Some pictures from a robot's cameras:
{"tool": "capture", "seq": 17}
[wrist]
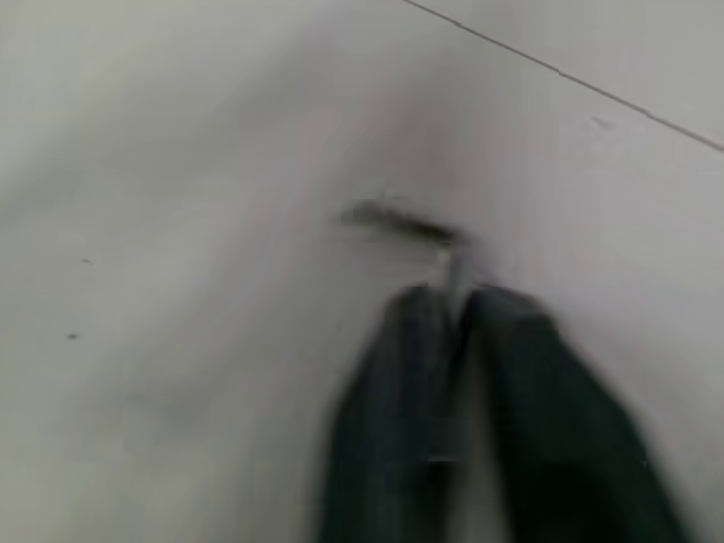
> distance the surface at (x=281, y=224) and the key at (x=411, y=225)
2.7 centimetres
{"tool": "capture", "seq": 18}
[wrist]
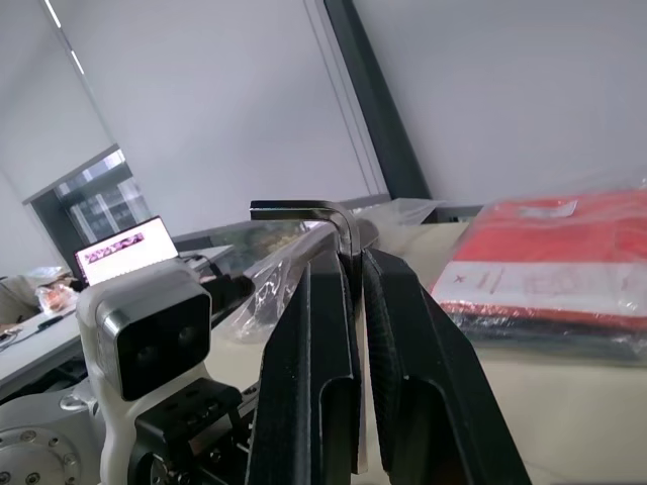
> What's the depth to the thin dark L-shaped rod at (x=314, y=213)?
10.6 centimetres
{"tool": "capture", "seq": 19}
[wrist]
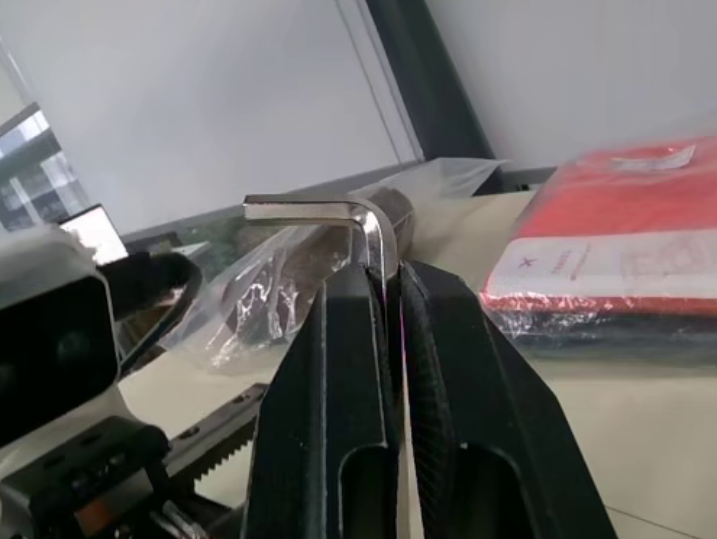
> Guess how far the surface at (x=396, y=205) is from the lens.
55.4 centimetres
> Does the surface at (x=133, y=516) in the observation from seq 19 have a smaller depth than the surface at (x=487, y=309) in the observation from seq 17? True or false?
false
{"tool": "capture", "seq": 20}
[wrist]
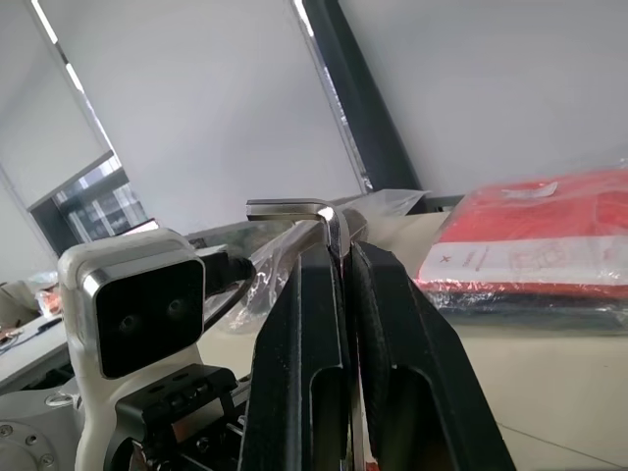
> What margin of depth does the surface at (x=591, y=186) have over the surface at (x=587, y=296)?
9.7 centimetres
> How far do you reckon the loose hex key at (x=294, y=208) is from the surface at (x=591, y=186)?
40.7 centimetres
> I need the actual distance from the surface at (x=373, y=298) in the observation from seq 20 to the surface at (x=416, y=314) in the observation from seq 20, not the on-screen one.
0.8 centimetres
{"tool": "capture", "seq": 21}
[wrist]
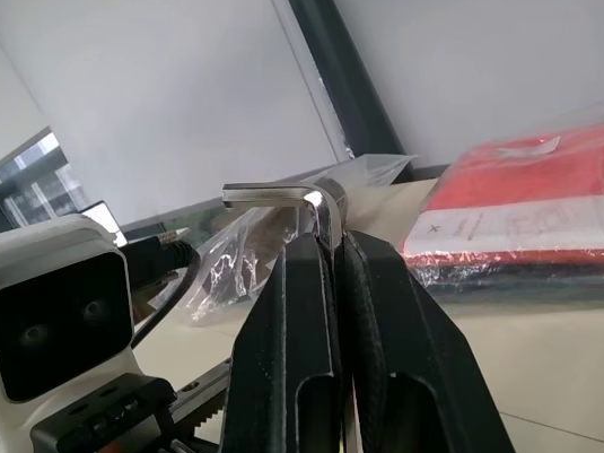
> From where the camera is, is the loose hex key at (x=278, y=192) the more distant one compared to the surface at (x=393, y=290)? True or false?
true
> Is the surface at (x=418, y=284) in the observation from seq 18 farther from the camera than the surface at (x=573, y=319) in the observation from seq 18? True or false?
false
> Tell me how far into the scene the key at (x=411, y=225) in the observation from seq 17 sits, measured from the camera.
10.9 centimetres
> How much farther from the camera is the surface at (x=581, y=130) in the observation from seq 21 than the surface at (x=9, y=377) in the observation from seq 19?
29.0 centimetres
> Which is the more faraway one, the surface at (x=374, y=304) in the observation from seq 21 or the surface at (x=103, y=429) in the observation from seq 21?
the surface at (x=103, y=429) in the observation from seq 21
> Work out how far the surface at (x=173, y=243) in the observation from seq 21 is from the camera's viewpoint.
17.6 centimetres
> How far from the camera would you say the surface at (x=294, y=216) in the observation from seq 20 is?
10.4 centimetres
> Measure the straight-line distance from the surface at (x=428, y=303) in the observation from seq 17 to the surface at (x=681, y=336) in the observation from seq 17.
5.1 centimetres
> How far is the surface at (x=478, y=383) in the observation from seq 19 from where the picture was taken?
6.6 centimetres
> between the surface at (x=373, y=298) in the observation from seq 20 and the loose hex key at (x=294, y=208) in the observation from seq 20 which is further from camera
the loose hex key at (x=294, y=208) in the observation from seq 20
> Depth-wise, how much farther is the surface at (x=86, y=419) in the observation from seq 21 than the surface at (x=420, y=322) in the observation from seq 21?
7.1 centimetres
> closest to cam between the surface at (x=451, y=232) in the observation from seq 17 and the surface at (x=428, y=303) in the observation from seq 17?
the surface at (x=428, y=303) in the observation from seq 17
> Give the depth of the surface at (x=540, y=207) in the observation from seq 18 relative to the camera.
45.5 centimetres
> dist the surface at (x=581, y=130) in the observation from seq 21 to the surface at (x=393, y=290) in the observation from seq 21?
45.3 centimetres
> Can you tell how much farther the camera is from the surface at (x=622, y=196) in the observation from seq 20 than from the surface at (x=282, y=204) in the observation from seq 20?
23.4 centimetres
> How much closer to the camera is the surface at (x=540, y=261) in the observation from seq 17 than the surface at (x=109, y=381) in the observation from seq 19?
5.1 centimetres
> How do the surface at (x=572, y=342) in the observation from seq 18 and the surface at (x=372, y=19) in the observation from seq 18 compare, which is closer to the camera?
the surface at (x=572, y=342) in the observation from seq 18
